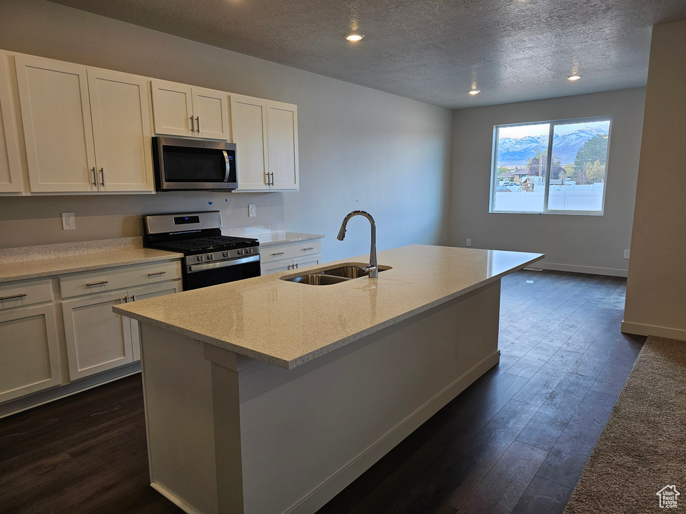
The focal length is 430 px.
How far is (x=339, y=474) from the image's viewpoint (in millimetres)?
1883

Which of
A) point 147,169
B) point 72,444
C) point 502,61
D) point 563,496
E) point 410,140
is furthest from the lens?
point 410,140

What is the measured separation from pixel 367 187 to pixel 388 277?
3.53 metres

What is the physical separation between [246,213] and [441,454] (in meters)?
2.88

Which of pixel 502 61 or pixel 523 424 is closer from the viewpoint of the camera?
pixel 523 424

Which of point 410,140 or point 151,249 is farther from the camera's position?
point 410,140

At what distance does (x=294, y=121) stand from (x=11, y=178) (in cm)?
240

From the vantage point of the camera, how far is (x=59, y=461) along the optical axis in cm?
212

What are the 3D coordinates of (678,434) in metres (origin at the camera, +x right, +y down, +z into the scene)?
(1.80, 0.95, 2.32)

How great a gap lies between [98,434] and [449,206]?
21.8 ft

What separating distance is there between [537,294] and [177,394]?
15.3ft

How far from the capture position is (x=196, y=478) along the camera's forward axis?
170 centimetres

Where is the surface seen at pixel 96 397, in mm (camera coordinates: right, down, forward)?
(-1572, 896, 2760)

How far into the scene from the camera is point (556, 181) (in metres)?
6.68

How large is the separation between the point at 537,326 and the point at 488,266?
1841 mm

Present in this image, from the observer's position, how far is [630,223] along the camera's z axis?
6.04 metres

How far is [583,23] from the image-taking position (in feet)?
10.9

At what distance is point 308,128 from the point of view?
4.79m

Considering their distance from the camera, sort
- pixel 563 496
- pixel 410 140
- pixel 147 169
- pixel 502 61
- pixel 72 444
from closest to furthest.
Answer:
pixel 563 496 < pixel 72 444 < pixel 147 169 < pixel 502 61 < pixel 410 140

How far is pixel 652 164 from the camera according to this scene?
3.62 m

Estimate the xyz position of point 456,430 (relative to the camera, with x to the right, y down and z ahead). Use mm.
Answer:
(623, 953, 2371)

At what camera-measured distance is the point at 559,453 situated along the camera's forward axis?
217 centimetres
